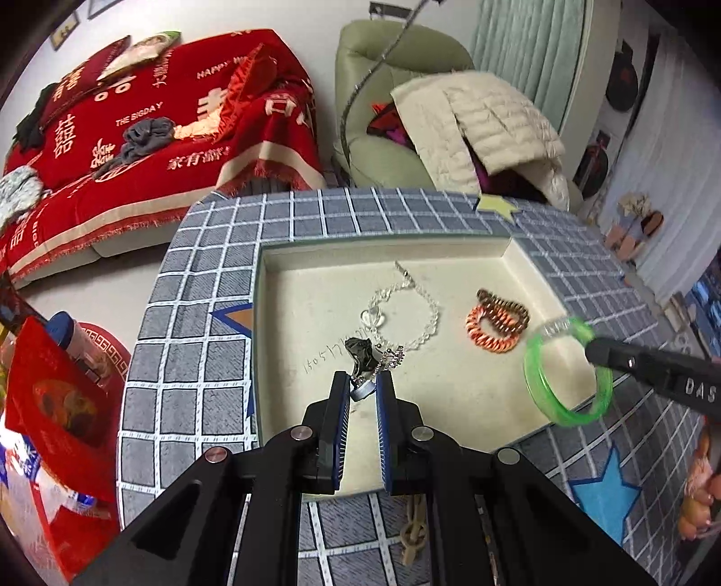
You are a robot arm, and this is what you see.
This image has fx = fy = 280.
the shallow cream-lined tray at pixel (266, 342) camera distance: 20.6 cm
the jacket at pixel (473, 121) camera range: 54.1 cm
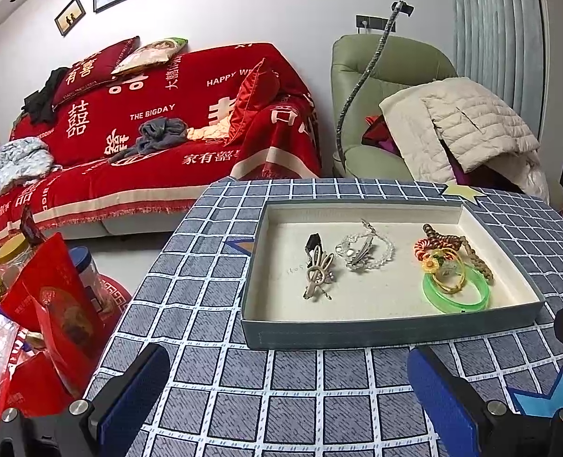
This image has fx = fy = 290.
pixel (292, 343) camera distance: 21.3 cm
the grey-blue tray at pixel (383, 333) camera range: 20.2 cm
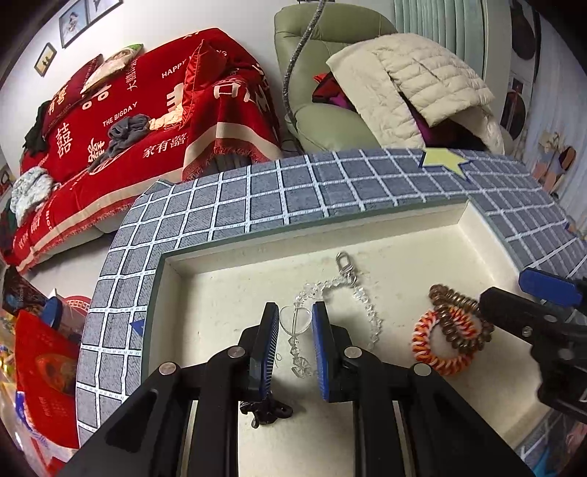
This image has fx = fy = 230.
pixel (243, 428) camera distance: 10.8 cm
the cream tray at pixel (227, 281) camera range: 18.0 cm
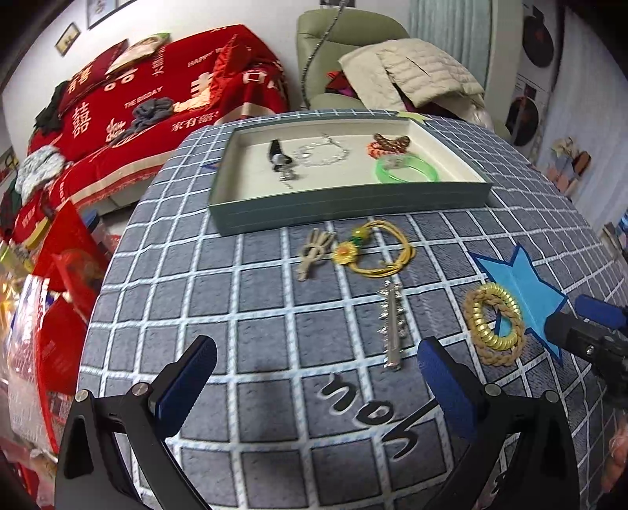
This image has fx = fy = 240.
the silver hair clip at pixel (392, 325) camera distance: 15.0 cm
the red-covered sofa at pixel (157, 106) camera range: 91.3 cm
